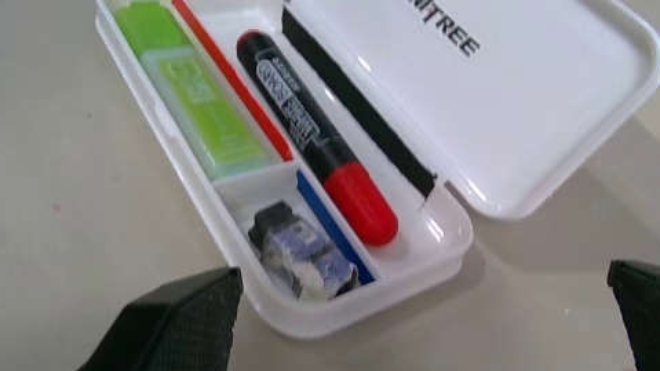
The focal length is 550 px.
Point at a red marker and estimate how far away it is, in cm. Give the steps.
Position in the image: (317, 139)
Endpoints: (297, 152), (334, 127)
Size in the image = √((334 − 297)² + (152 − 127)²) = 45 px
Actual size ≈ 1.8 cm
Depth = focal length × actual size / size in the image = 550 × 1.8 / 45 = 22.0 cm
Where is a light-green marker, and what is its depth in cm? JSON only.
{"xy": [183, 72], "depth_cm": 21.7}
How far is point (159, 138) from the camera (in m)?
0.213
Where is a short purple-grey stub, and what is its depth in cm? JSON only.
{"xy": [295, 251], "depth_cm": 18.3}
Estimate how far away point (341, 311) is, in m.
0.185
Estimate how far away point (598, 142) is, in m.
0.193
